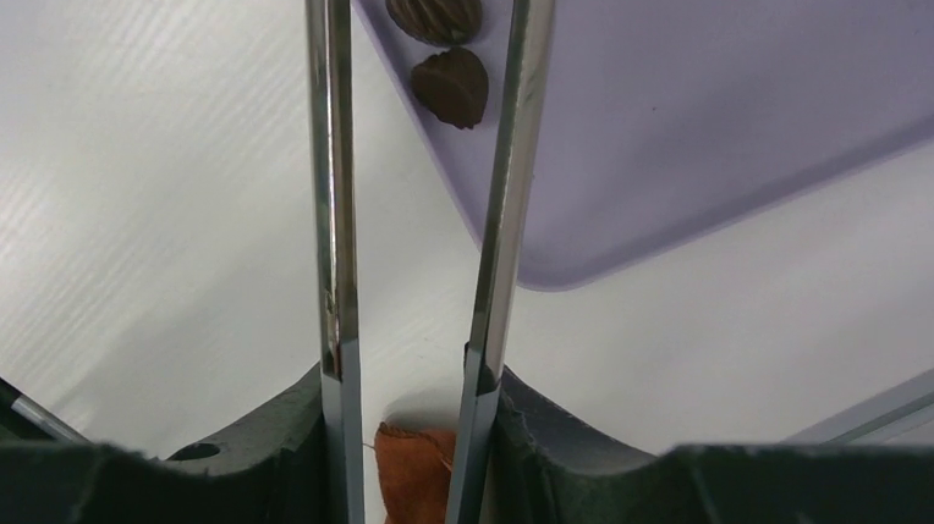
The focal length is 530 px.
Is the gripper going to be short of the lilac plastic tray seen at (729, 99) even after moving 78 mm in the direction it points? Yes.
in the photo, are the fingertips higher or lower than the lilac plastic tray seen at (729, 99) Lower.
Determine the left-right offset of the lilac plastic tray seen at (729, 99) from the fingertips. 12.2 cm right.
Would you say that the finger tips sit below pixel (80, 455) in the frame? No.
